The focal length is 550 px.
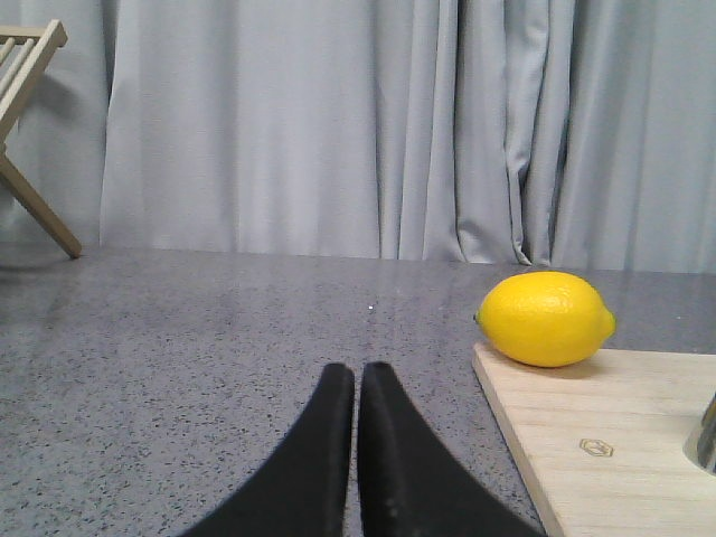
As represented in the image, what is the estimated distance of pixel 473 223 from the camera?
0.742m

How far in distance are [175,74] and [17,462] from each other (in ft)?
1.693

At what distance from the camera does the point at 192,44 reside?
2.232 ft

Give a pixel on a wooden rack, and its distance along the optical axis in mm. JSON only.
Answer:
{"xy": [31, 197], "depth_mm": 576}

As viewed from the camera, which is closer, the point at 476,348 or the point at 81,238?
the point at 476,348

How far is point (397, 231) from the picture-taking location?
74.7cm

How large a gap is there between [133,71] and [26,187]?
0.204 meters

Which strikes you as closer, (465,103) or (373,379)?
(373,379)

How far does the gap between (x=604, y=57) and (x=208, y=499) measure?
0.657m

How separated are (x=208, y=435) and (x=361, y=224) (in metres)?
0.448

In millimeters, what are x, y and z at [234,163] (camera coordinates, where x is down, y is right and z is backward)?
(-110, -166, -738)

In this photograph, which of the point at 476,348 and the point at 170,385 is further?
the point at 476,348

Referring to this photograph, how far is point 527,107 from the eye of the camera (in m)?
0.682

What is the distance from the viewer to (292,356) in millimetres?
434

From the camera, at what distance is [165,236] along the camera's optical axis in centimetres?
73.8

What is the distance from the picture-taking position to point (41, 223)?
605 mm

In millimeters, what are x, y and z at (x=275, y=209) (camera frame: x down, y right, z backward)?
(-49, -112, -745)

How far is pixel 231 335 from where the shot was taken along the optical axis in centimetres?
47.0
